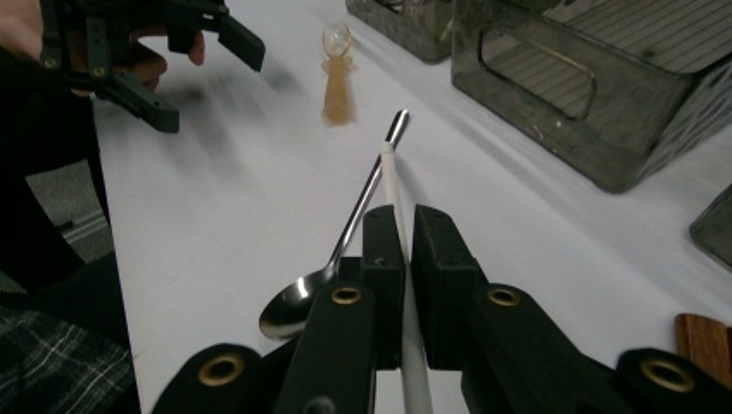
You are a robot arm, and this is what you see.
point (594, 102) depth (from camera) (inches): 7.4
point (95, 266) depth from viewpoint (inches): 12.4
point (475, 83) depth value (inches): 10.4
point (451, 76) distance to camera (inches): 11.2
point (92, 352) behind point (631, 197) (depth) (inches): 2.0
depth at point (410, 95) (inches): 11.5
